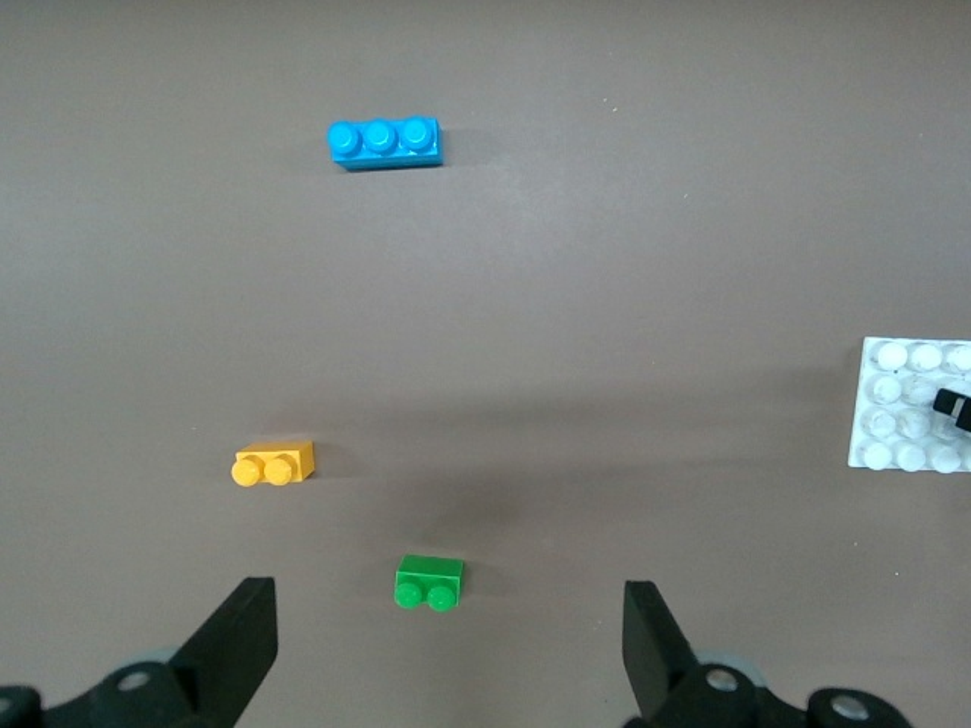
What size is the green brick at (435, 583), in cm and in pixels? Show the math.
Actual size ≈ 6.3 cm
Edge pixels: (396, 580), (461, 586)
Size in the image = sqrt((461 - 396)^2 + (586 - 580)^2) = 65 px
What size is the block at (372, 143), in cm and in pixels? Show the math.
Actual size ≈ 9.4 cm
Edge pixels: (330, 146), (440, 140)
Size in the image = sqrt((440 - 330)^2 + (146 - 140)^2) = 110 px
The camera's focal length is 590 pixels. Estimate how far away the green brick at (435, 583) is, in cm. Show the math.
Distance from the camera = focal length * actual size / size in the image = 590 * 6.3 / 65 = 57.2 cm
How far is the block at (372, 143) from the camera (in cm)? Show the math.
Distance from the camera = focal length * actual size / size in the image = 590 * 9.4 / 110 = 50.4 cm
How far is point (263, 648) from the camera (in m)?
0.142
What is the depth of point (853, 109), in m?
0.525
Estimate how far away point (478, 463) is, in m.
0.588
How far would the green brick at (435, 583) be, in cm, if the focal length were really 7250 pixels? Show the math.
Distance from the camera = focal length * actual size / size in the image = 7250 * 6.3 / 65 = 702.7 cm
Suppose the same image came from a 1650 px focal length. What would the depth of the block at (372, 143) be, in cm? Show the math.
Distance from the camera = focal length * actual size / size in the image = 1650 * 9.4 / 110 = 141.0 cm
